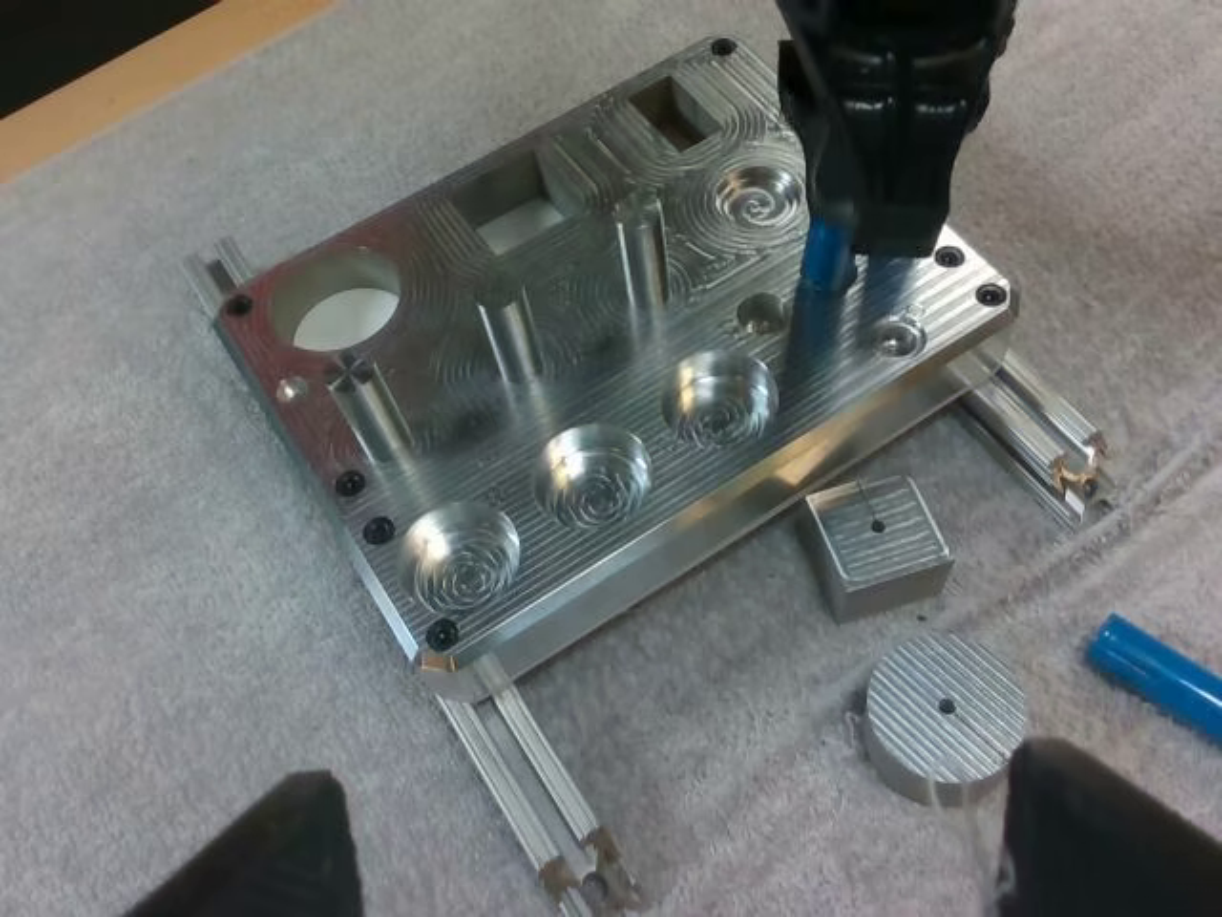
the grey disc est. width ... 4.8 centimeters
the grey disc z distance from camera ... 37.1 centimeters
